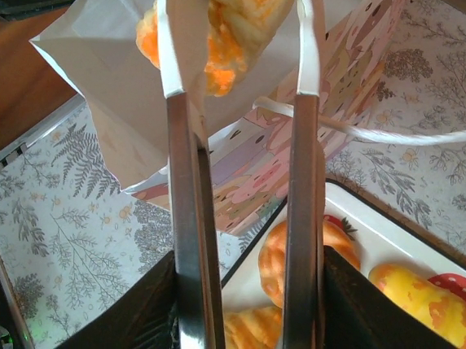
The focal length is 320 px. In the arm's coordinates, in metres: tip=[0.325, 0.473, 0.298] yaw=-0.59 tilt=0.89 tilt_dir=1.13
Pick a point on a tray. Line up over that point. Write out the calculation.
Tray: at (382, 239)
Going straight down, the gripper lands at: (295, 283)
Error right in the picture ≈ 0.098 m
Error up in the picture ≈ 0.043 m
Picture right, in the arm's axes = (cos(yaw), sin(yaw)) = (cos(-0.59), sin(-0.59)) = (0.831, -0.556)
Picture up, in the arm's axes = (-sin(yaw), cos(yaw)) = (0.556, 0.831)
Move = error right * picture right + error up * picture up = 0.098 * (0.831, -0.556) + 0.043 * (0.556, 0.831) = (0.105, -0.019) m
New position = tip + move = (0.325, 0.473) + (0.105, -0.019) = (0.430, 0.454) m
Distance to move = sqrt(0.105^2 + (-0.019)^2) = 0.107 m
Lined up before the move (within 0.02 m)? 0.107 >= 0.02, so no
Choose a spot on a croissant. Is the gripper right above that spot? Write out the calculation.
Croissant: at (271, 257)
Going straight down, the gripper lands at: (295, 283)
Error right in the picture ≈ -0.022 m
Error up in the picture ≈ 0.026 m
Picture right, in the arm's axes = (cos(yaw), sin(yaw)) = (cos(-0.59), sin(-0.59)) = (0.831, -0.556)
Picture up, in the arm's axes = (-sin(yaw), cos(yaw)) = (0.556, 0.831)
Move = error right * picture right + error up * picture up = -0.022 * (0.831, -0.556) + 0.026 * (0.556, 0.831) = (-0.004, 0.034) m
New position = tip + move = (0.325, 0.473) + (-0.004, 0.034) = (0.321, 0.507) m
Distance to move = sqrt((-0.004)^2 + 0.034^2) = 0.034 m
Lined up (within 0.02 m)? 0.034 >= 0.02, so no
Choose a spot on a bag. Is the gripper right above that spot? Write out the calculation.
Bag: at (89, 45)
Going straight down, the gripper lands at: (295, 283)
Error right in the picture ≈ -0.096 m
Error up in the picture ≈ 0.122 m
Picture right, in the arm's axes = (cos(yaw), sin(yaw)) = (cos(-0.59), sin(-0.59)) = (0.831, -0.556)
Picture up, in the arm's axes = (-sin(yaw), cos(yaw)) = (0.556, 0.831)
Move = error right * picture right + error up * picture up = -0.096 * (0.831, -0.556) + 0.122 * (0.556, 0.831) = (-0.012, 0.155) m
New position = tip + move = (0.325, 0.473) + (-0.012, 0.155) = (0.313, 0.628) m
Distance to move = sqrt((-0.012)^2 + 0.155^2) = 0.155 m
Lined up (within 0.02 m)? 0.155 >= 0.02, so no
